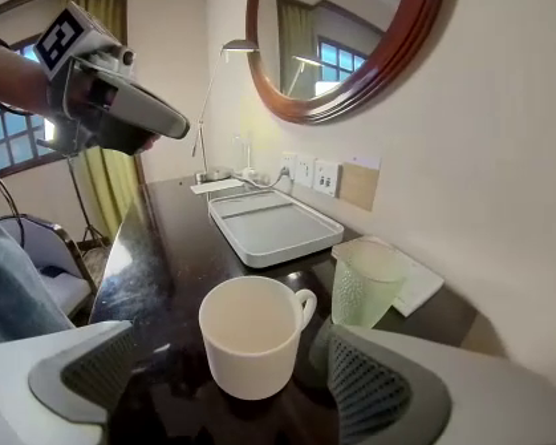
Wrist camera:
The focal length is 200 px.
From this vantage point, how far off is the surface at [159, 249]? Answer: Roughly 36.6 cm.
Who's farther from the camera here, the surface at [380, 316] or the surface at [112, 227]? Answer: The surface at [112, 227].
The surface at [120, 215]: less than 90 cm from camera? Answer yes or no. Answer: No.
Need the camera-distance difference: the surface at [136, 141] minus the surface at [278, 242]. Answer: Roughly -21.8 cm.
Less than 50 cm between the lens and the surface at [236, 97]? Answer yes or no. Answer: No.
